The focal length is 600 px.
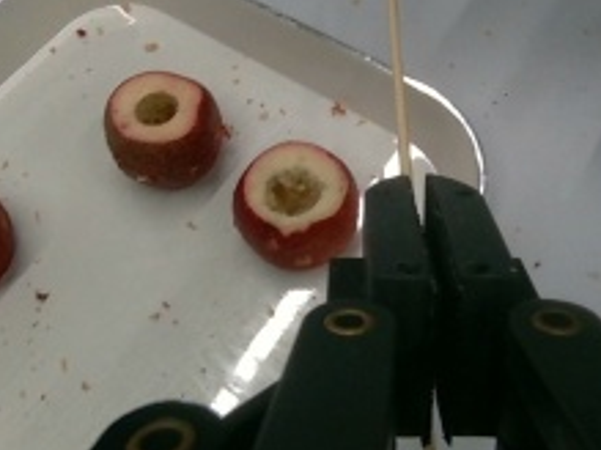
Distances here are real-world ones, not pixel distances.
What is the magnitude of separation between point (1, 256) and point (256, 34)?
0.09 metres

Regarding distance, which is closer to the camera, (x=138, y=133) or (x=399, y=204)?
(x=399, y=204)

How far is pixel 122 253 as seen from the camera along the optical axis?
16.0 cm

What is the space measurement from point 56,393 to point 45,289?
27 millimetres

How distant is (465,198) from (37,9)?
0.15m

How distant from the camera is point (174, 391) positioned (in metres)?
0.14

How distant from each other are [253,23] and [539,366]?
0.14 meters

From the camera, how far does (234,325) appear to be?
0.15 m

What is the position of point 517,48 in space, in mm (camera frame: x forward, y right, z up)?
(182, 69, 57)

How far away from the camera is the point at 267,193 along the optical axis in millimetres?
146

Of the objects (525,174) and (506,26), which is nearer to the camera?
(525,174)

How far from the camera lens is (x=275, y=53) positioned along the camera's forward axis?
0.18m

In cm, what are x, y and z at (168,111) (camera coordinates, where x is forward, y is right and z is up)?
(16.3, -3.5, 3.1)

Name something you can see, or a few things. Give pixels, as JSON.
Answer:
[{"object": "thin wooden skewer", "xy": [396, 69]}]

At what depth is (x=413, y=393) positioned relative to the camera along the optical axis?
0.08 m

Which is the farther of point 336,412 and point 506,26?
point 506,26

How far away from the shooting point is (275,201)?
14.5 centimetres

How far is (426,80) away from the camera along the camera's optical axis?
18.0 centimetres
